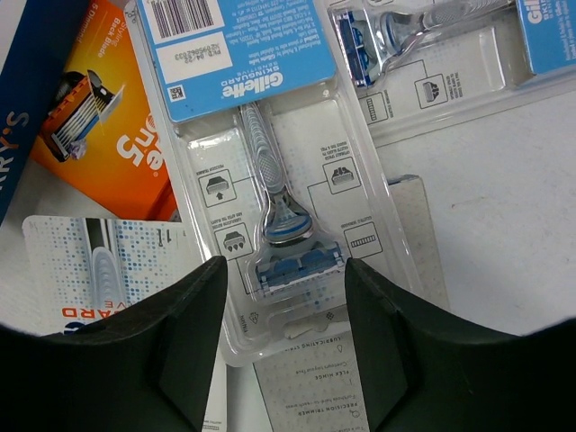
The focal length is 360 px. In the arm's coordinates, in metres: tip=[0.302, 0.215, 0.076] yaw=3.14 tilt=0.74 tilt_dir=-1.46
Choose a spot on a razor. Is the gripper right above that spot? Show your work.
Razor: at (301, 254)
Where the gripper would land: (283, 250)
Gap right in the image ≈ 0.008 m
Gap up in the image ≈ -0.002 m
Image right, in the arm's axes = (cos(yaw), sin(yaw)) = (cos(3.14), sin(3.14)) = (-1.000, 0.002)
Image up, in the arm's axes = (-sin(yaw), cos(yaw)) = (-0.002, -1.000)
Move = gap right * image right + gap up * image up = 0.008 * (-1.000, 0.002) + (-0.002) * (-0.002, -1.000) = (-0.008, 0.002) m
New position = tip + move = (0.302, 0.215) + (-0.008, 0.002) = (0.294, 0.217) m
Length of the move = sqrt((-0.008)^2 + 0.002^2) = 0.008 m
Lined up (within 0.02 m)? 0.008 < 0.02, so yes
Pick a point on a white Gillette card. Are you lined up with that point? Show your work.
White Gillette card: at (94, 267)
Where the gripper would land: (283, 250)
Gap right in the image ≈ -0.104 m
Gap up in the image ≈ -0.016 m
Image right, in the arm's axes = (cos(yaw), sin(yaw)) = (cos(3.14), sin(3.14)) = (-1.000, 0.002)
Image up, in the arm's axes = (-sin(yaw), cos(yaw)) = (-0.002, -1.000)
Move = gap right * image right + gap up * image up = -0.104 * (-1.000, 0.002) + (-0.016) * (-0.002, -1.000) = (0.104, 0.016) m
New position = tip + move = (0.302, 0.215) + (0.104, 0.016) = (0.406, 0.231) m
Length of the move = sqrt(0.104^2 + 0.016^2) = 0.105 m
Lined up (within 0.02 m)? 0.105 >= 0.02, so no
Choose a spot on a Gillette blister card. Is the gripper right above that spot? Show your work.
Gillette blister card: at (225, 54)
Where the gripper would land: (283, 250)
Gap right in the image ≈ -0.027 m
Gap up in the image ≈ 0.089 m
Image right, in the arm's axes = (cos(yaw), sin(yaw)) = (cos(3.14), sin(3.14)) = (-1.000, 0.002)
Image up, in the arm's axes = (-sin(yaw), cos(yaw)) = (-0.002, -1.000)
Move = gap right * image right + gap up * image up = -0.027 * (-1.000, 0.002) + 0.089 * (-0.002, -1.000) = (0.027, -0.089) m
New position = tip + move = (0.302, 0.215) + (0.027, -0.089) = (0.329, 0.126) m
Length of the move = sqrt(0.027^2 + (-0.089)^2) = 0.093 m
Lined up (within 0.02 m)? 0.093 >= 0.02, so no
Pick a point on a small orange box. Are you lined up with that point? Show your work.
Small orange box: at (96, 141)
Where the gripper would land: (283, 250)
Gap right in the image ≈ -0.109 m
Gap up in the image ≈ 0.053 m
Image right, in the arm's axes = (cos(yaw), sin(yaw)) = (cos(3.14), sin(3.14)) = (-1.000, 0.002)
Image up, in the arm's axes = (-sin(yaw), cos(yaw)) = (-0.002, -1.000)
Move = gap right * image right + gap up * image up = -0.109 * (-1.000, 0.002) + 0.053 * (-0.002, -1.000) = (0.109, -0.053) m
New position = tip + move = (0.302, 0.215) + (0.109, -0.053) = (0.411, 0.162) m
Length of the move = sqrt(0.109^2 + (-0.053)^2) = 0.121 m
Lined up (within 0.02 m)? 0.121 >= 0.02, so no
